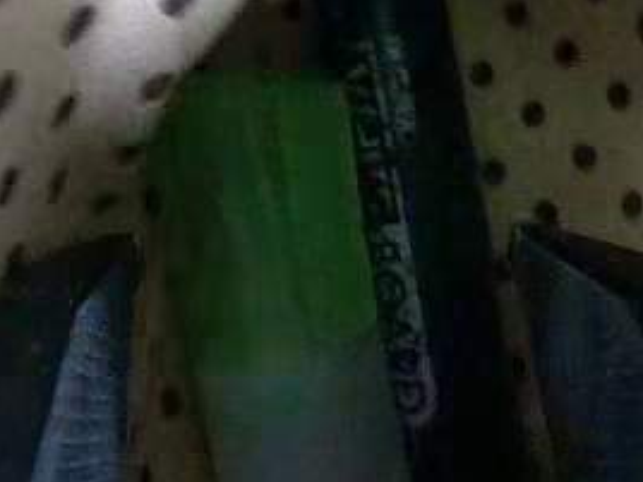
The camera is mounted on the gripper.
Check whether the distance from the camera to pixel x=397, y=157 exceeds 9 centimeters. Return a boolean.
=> True
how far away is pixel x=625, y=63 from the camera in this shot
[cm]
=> ~11.4 centimeters.
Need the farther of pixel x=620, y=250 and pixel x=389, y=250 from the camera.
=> Pixel x=389, y=250.
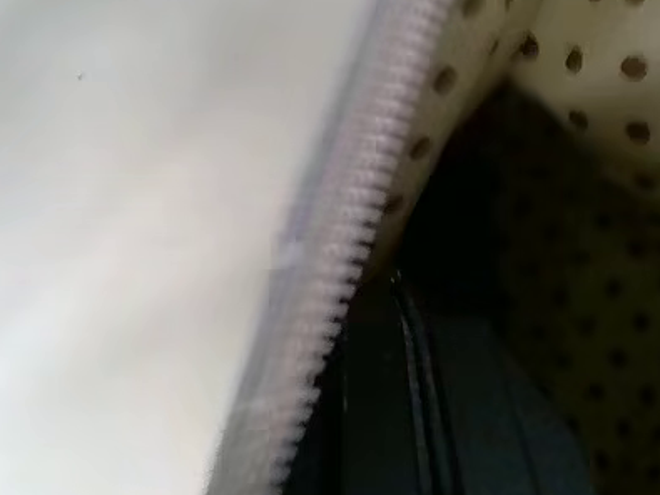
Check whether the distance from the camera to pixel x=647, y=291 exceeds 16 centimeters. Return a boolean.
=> False
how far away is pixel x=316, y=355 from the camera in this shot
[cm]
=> ~6.7 centimeters.
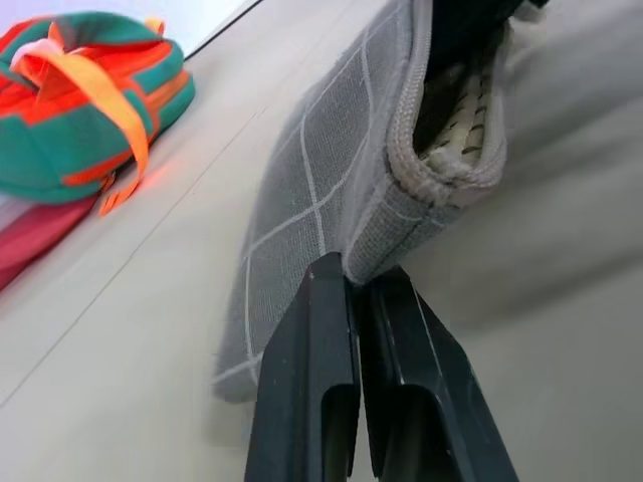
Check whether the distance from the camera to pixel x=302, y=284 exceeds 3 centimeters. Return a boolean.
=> True
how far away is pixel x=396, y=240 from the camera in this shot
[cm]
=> ~6.6 centimeters.
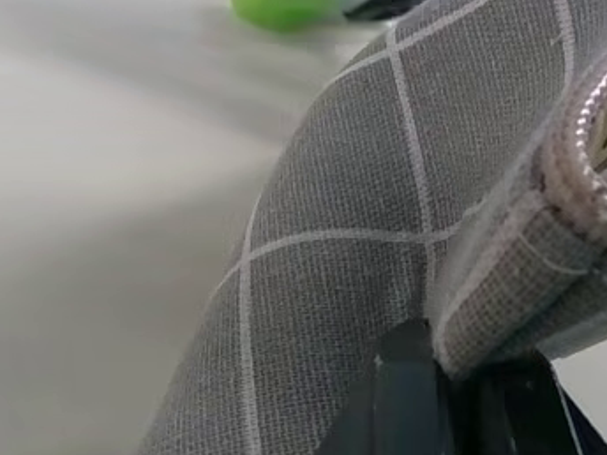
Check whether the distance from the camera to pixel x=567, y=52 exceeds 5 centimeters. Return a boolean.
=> True
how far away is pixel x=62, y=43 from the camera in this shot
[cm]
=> ~21.9 centimeters.
